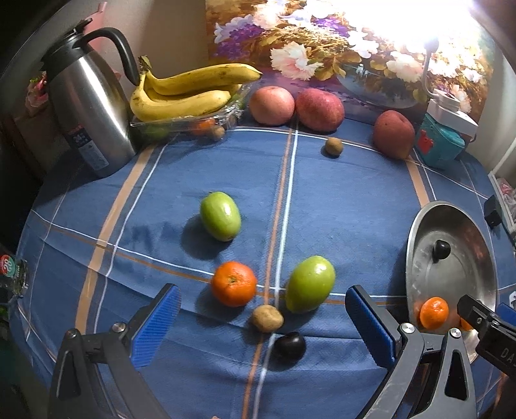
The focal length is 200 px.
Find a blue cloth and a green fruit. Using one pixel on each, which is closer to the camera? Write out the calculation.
Blue cloth: at (355, 193), depth ≈ 22.2 cm
Green fruit: at (310, 284), depth ≈ 14.9 cm
Compare the depths: 14.9 < 22.2
Answer: green fruit
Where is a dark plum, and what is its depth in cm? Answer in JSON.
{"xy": [289, 345], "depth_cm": 13.9}
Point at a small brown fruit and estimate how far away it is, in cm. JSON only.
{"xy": [268, 318], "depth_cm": 14.9}
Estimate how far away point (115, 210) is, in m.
0.22
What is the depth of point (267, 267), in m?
0.19
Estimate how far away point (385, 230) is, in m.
0.20
